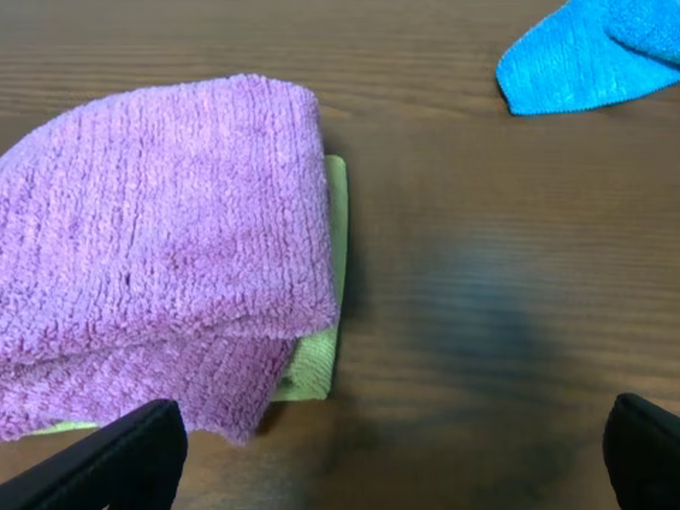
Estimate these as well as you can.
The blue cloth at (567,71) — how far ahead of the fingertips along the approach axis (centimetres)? 24.2 centimetres
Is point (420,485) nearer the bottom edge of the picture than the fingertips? Yes
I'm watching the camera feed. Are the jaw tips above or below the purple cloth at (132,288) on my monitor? Below
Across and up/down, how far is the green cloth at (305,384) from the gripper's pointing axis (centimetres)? 3.2 centimetres to the left / 5.7 centimetres down
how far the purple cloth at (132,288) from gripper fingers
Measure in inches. 4.1 inches
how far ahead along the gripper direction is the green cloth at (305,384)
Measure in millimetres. 74 millimetres
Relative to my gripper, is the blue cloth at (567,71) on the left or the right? Right
